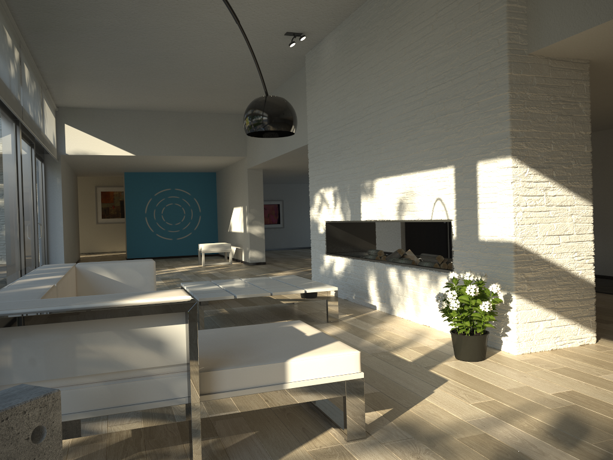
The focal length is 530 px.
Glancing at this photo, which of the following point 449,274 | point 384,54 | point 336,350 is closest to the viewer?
point 336,350

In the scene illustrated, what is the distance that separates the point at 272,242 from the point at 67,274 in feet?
41.1

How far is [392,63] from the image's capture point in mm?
4797

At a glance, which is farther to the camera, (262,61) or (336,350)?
(262,61)

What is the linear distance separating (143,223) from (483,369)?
11432mm

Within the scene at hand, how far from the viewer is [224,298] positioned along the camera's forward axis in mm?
4355

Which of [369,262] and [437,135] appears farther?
[369,262]

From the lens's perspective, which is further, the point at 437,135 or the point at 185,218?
the point at 185,218

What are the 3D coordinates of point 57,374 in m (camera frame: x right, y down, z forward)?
(-0.85, 0.52, 1.81)

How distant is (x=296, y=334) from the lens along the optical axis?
2.55 metres

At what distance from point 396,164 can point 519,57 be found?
1558 mm

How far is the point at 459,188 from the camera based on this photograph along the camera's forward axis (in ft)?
12.9

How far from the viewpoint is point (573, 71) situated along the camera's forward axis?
3.60 m

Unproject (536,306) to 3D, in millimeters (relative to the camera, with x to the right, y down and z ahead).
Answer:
(1513, 551, 3490)

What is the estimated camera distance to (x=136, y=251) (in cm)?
1326

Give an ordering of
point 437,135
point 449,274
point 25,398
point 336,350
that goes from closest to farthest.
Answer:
point 25,398
point 336,350
point 449,274
point 437,135

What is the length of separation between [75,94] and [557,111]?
7.57m

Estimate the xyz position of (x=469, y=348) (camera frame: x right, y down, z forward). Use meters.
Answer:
(1.01, 0.78, 3.30)

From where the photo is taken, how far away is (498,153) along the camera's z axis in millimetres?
3523

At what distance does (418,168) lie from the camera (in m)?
4.46

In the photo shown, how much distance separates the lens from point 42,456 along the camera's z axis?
4.63 ft

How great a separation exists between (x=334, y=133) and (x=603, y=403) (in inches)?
166

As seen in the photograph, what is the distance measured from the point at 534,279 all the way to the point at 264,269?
22.3ft
